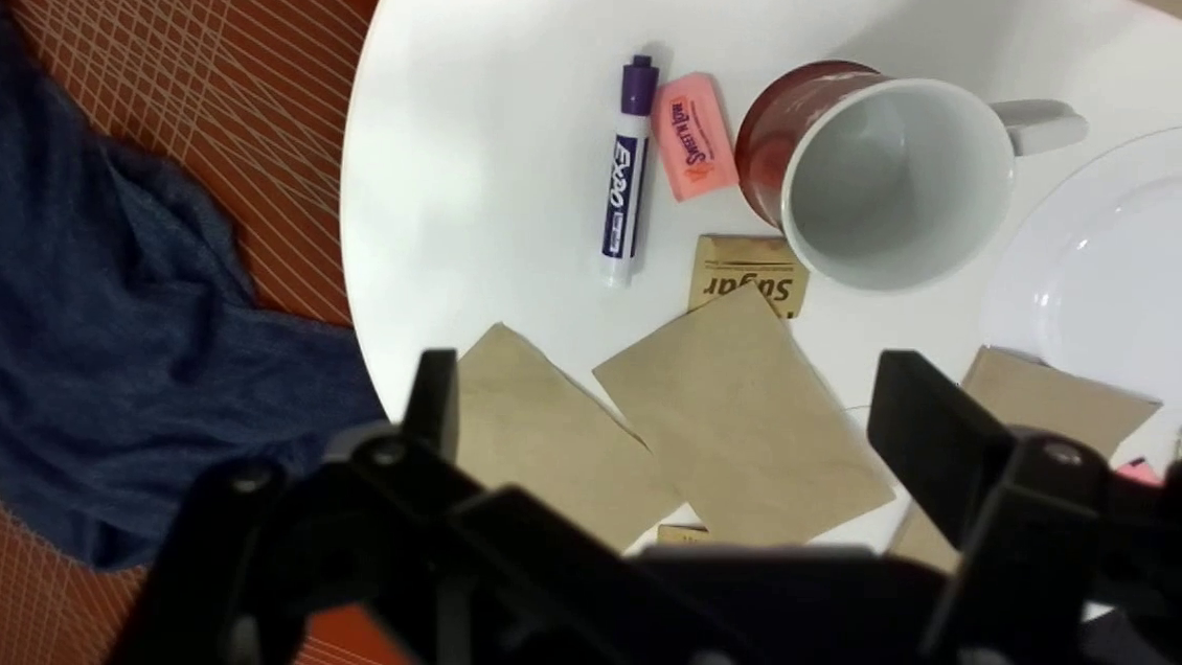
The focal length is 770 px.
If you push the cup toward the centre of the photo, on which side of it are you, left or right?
Right.
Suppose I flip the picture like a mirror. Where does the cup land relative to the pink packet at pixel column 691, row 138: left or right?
Left.
